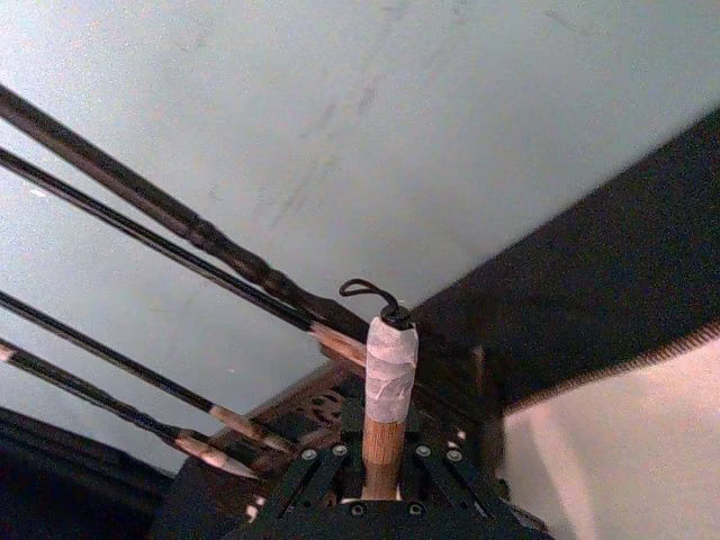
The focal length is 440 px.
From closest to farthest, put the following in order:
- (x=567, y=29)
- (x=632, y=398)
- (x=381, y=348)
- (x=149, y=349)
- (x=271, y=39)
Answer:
(x=381, y=348) < (x=632, y=398) < (x=567, y=29) < (x=271, y=39) < (x=149, y=349)

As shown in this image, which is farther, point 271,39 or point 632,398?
point 271,39

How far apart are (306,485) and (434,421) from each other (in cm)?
12.6

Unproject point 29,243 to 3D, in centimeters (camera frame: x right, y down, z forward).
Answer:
(-37.0, -3.0, 49.5)

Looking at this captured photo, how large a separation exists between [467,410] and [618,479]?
7.9cm

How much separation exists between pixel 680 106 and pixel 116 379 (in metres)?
0.778

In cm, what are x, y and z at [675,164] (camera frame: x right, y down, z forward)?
(19.2, -6.4, 26.5)

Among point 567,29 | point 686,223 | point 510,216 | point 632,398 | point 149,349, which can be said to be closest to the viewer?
point 632,398

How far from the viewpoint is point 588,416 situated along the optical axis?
220 millimetres

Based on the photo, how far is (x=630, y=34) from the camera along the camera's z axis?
25.2 cm

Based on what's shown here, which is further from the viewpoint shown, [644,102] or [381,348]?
[644,102]

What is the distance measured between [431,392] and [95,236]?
40.5 cm

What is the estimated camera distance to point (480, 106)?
297 millimetres

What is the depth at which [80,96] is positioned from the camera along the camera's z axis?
349 millimetres

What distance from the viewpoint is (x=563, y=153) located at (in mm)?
309

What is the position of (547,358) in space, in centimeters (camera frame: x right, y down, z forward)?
(11.4, 5.3, 26.4)

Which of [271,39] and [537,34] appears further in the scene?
[271,39]

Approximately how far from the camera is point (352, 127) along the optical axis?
1.069 feet

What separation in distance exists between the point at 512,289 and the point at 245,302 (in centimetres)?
29.6

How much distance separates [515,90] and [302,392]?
0.781 feet

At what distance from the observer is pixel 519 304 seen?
12.32 inches

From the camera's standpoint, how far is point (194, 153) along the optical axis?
0.368 m

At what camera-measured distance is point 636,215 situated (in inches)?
10.57
